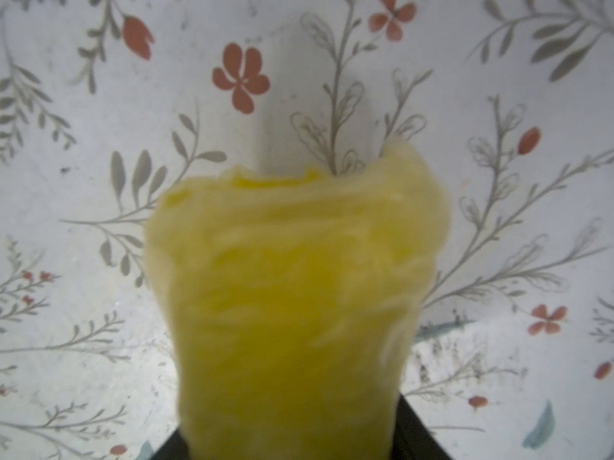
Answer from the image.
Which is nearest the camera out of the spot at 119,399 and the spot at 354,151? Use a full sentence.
Between the spot at 119,399 and the spot at 354,151, the one more in the foreground is the spot at 354,151.
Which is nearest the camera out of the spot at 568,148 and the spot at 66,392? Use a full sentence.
Between the spot at 568,148 and the spot at 66,392, the one more in the foreground is the spot at 568,148.
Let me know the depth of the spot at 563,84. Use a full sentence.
The distance between the lens and the spot at 563,84 is 7.8 cm.
